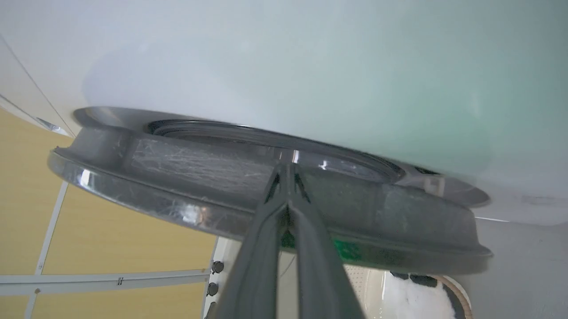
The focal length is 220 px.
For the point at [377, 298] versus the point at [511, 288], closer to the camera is the point at [511, 288].
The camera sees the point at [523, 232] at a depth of 0.434 m.
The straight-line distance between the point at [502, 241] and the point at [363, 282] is 0.347 m.
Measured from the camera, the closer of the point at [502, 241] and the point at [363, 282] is the point at [502, 241].
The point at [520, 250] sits 0.430 m from the camera.
